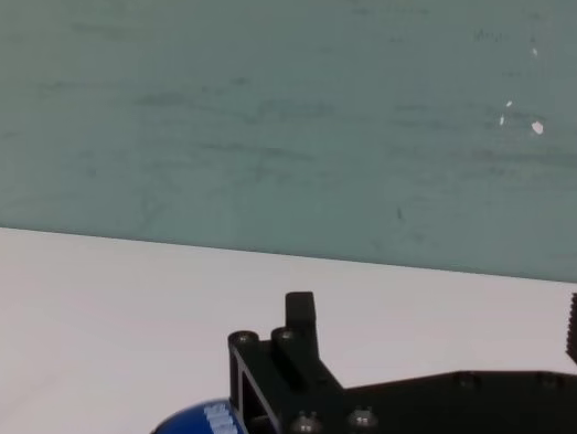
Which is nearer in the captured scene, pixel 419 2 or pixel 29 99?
pixel 419 2

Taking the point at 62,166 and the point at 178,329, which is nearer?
the point at 178,329

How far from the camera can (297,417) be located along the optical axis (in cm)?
11.2

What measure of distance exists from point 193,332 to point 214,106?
0.730ft

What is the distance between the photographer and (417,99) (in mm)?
552

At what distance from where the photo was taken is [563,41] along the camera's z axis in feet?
1.649

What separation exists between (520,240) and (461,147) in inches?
3.61

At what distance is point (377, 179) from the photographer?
585 millimetres

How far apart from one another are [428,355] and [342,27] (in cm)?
27.4

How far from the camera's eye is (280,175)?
616mm

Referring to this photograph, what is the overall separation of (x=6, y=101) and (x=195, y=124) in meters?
0.223

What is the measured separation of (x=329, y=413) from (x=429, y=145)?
0.469 m

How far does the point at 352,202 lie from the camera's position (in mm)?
600

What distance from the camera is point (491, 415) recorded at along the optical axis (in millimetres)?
114

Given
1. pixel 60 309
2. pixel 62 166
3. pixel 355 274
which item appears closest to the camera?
pixel 60 309

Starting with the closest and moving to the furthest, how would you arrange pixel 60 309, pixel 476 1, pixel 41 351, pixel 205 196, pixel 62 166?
1. pixel 41 351
2. pixel 476 1
3. pixel 60 309
4. pixel 205 196
5. pixel 62 166

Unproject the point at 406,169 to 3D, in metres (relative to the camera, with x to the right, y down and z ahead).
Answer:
(0.101, -0.041, 0.574)

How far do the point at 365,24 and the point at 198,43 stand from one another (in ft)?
0.509

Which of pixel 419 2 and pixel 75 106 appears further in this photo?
pixel 75 106

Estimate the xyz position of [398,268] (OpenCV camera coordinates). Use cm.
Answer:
(9.9, 4.6, 60.0)

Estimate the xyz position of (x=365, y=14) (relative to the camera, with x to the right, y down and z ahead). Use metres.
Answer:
(0.063, -0.165, 0.545)

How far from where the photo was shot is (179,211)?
0.667 metres

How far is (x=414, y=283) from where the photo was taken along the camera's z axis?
22.40 inches
